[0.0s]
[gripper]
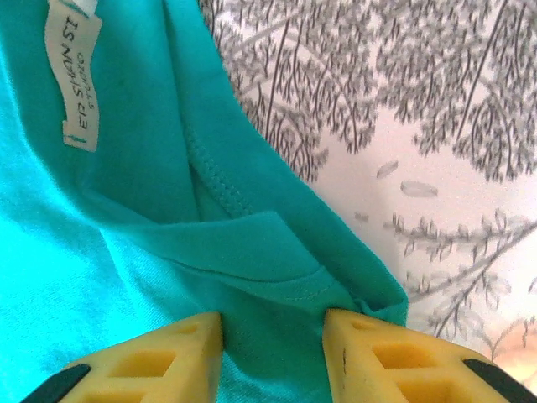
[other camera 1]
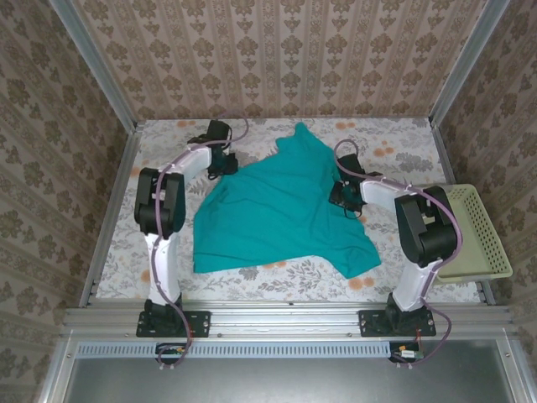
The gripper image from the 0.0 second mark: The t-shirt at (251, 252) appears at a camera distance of 8.9 cm.
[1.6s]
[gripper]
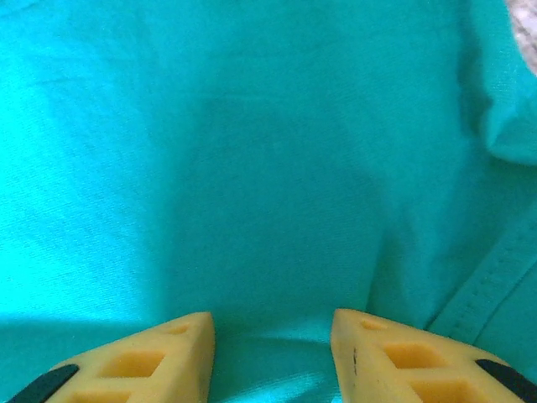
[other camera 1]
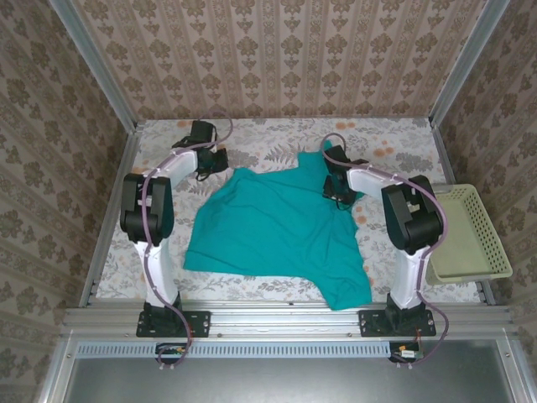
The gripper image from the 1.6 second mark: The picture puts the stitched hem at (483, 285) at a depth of 8.9 cm.
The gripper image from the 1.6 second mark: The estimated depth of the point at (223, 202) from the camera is 9.3 cm.
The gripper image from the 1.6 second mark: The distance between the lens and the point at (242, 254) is 9.4 cm.
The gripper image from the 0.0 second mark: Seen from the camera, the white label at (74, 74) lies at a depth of 9.2 cm.
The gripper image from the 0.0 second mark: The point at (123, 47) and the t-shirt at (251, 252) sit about 6.9 cm from each other.
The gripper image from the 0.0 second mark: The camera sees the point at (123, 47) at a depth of 9.4 cm.
